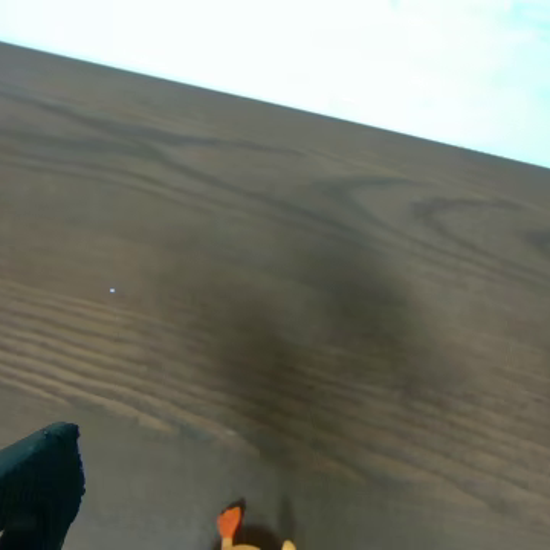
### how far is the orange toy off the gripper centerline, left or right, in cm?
left: 5.4 cm

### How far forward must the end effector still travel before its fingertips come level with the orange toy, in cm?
14.2 cm

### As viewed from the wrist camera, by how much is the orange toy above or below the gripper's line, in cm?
down: 20.5 cm

